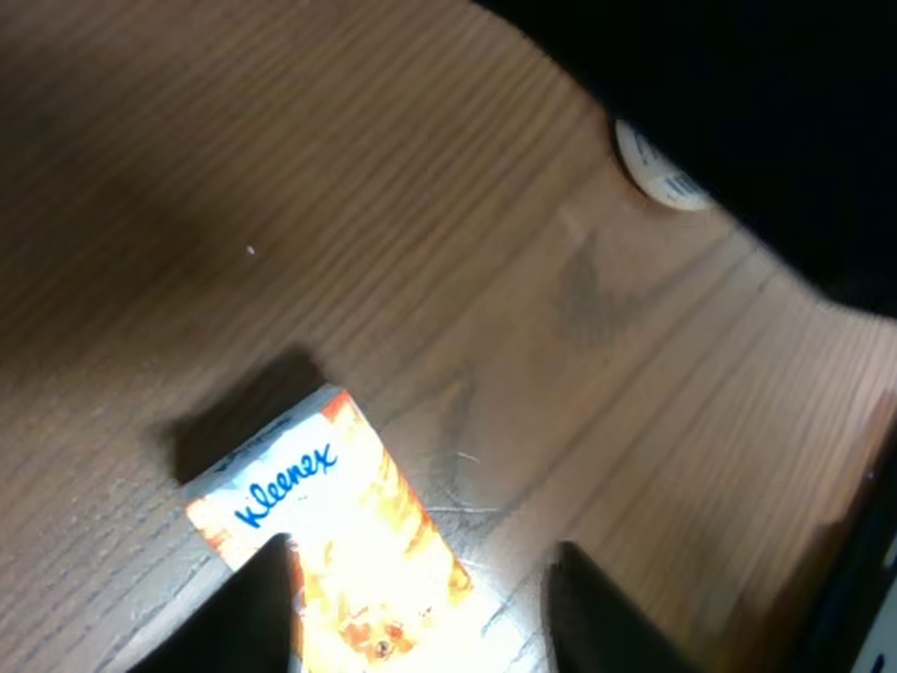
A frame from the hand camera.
Measured at the fingertips, my distance to the package at pixel column 309, row 485 is 7.3 cm.
